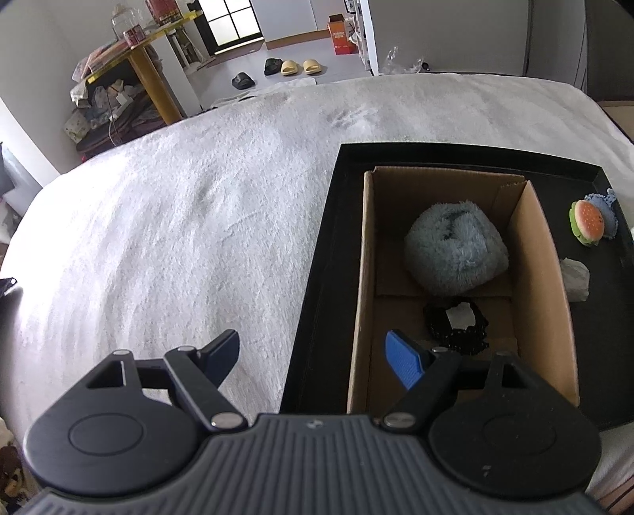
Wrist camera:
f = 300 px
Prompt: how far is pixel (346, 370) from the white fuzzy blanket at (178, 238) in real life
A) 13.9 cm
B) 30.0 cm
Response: B

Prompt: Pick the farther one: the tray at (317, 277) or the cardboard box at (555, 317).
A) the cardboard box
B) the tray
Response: B

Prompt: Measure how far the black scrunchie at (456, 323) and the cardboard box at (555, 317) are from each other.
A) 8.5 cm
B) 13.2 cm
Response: A

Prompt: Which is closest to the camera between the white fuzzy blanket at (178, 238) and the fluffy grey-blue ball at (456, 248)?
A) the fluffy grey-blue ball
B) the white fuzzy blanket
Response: A

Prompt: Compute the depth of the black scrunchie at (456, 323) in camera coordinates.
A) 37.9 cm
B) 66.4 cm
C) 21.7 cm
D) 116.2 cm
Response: C

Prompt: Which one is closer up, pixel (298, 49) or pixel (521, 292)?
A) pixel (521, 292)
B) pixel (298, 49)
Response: A

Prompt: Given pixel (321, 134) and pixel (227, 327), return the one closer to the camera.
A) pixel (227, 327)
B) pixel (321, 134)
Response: A

